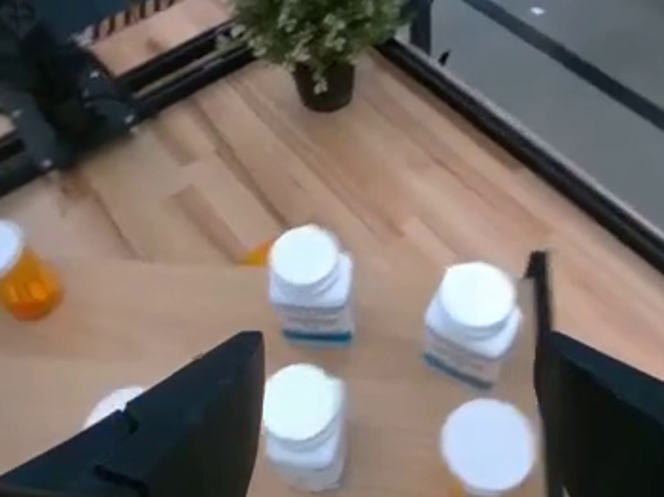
[request] Find the true width of the blue-labelled white bottle seen at (309, 263). (in mm)
[reply] Approximately 47 mm
[request] Width of the white cap seen at (487, 431) please. (in mm)
[reply] Approximately 45 mm
[request] Estimate the camera's range to the blue-labelled white bottle seen at (309, 263). (in mm)
[reply] Approximately 346 mm
